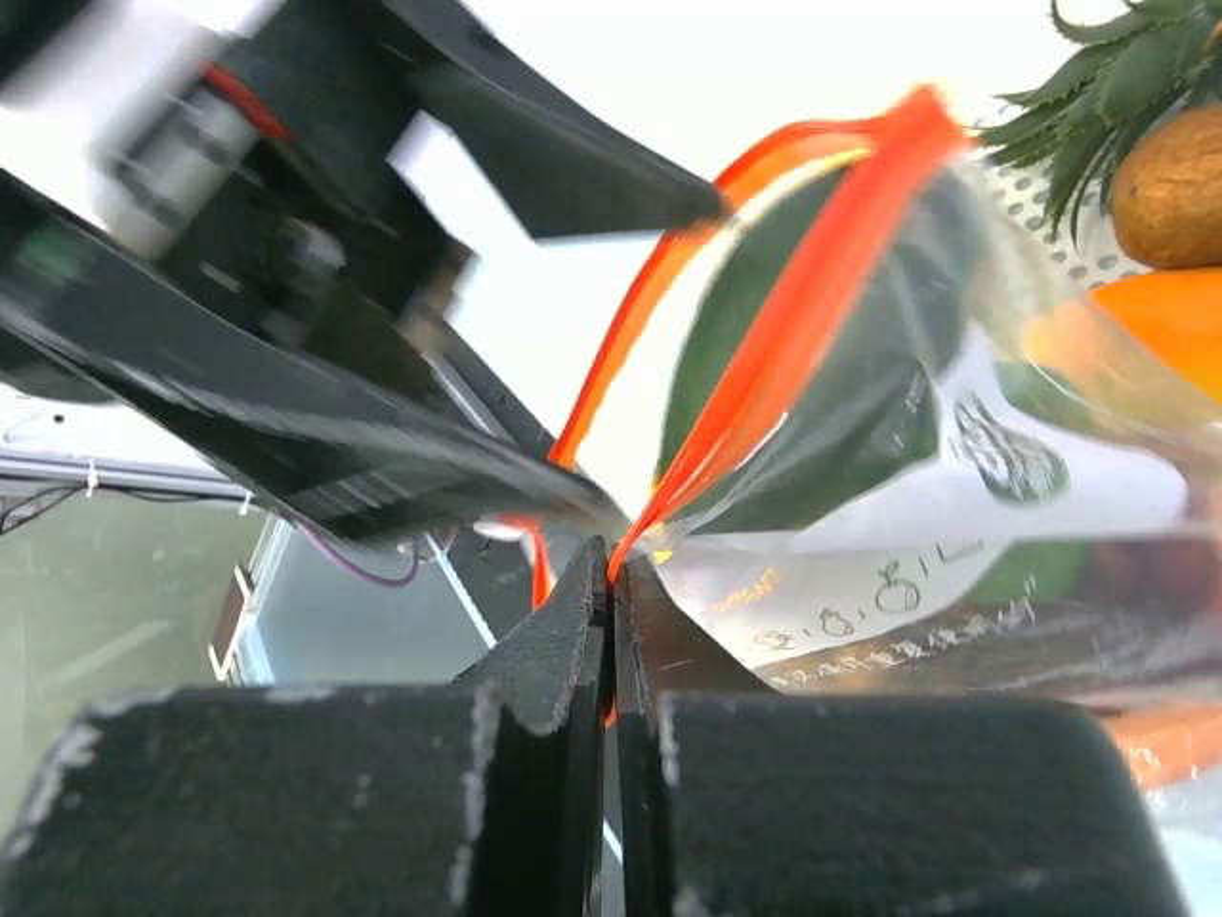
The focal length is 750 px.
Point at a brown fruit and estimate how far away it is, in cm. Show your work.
Pixel: (1169, 182)
Edges: (1166, 125), (1166, 268)
Size in the image = 268 - 125 = 143 px
Real size ~ 5.0 cm
Distance from the camera = focal length * real size / size in the image = 750 * 5.0 / 143 = 26.2 cm
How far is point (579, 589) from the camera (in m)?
0.112
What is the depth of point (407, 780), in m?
0.032
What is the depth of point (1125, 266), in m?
0.318
